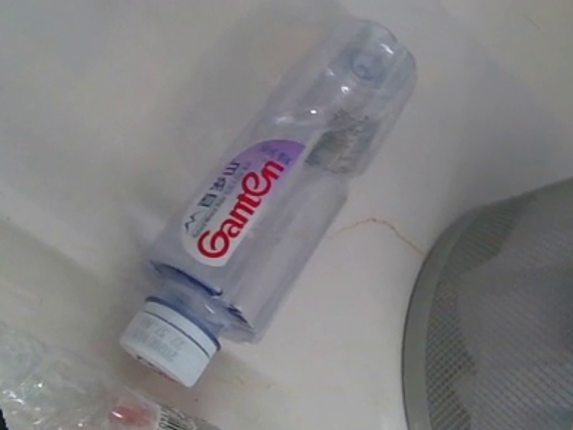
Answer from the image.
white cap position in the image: <170, 343>
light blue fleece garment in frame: no
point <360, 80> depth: 10.8 inches
